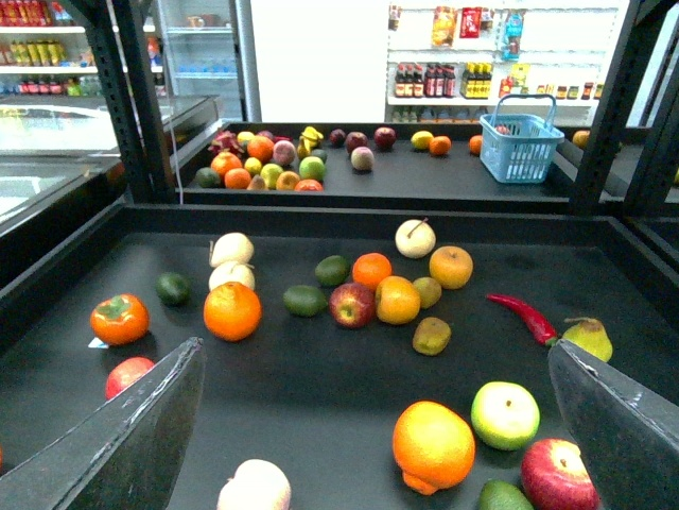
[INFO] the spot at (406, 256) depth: 96.3 centimeters
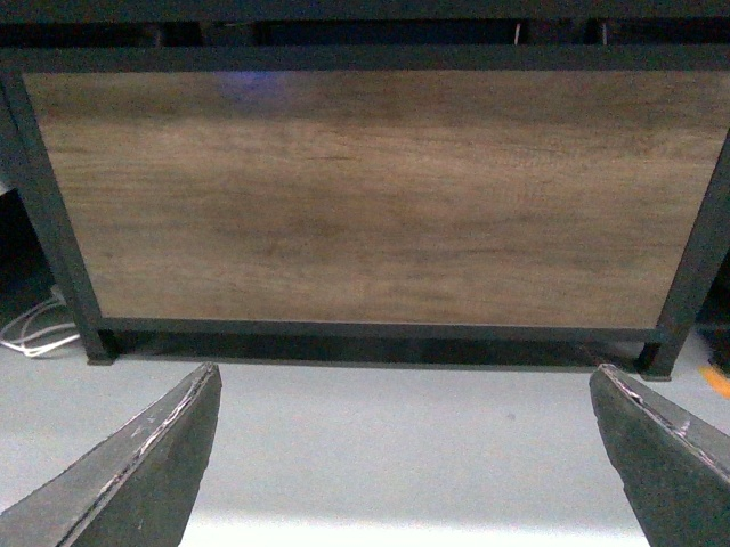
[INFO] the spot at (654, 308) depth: 73.6 centimeters
